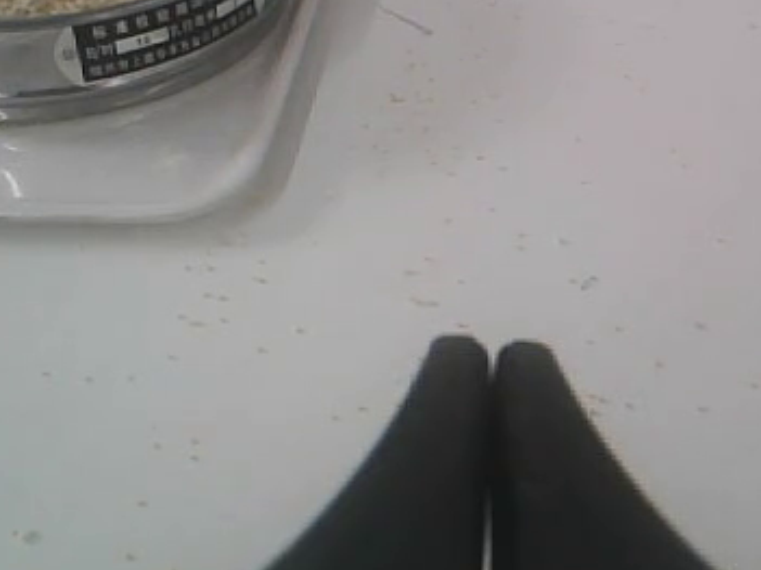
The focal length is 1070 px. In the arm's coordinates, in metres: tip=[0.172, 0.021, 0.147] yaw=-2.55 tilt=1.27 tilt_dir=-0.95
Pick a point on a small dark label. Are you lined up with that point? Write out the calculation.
Small dark label: pixel (165, 20)
Where the gripper would land if lowered straight down: below the picture
Error right in the picture ≈ -0.130 m
Error up in the picture ≈ 0.280 m
Picture right, in the arm's axes = (cos(yaw), sin(yaw)) = (cos(-2.55), sin(-2.55)) = (-0.830, -0.558)
Picture up, in the arm's axes = (-sin(yaw), cos(yaw)) = (0.558, -0.830)
Move = error right × picture right + error up × picture up = -0.130 × (-0.830, -0.558) + 0.280 × (0.558, -0.830) = (0.264, -0.160) m
Goal = tip + move = (0.172, 0.021) + (0.264, -0.160) = (0.436, -0.139) m
Length of the move = √(0.264² + (-0.160)²) = 0.309 m
Lined up (within 0.02 m)? 0.309 ≥ 0.02, so no
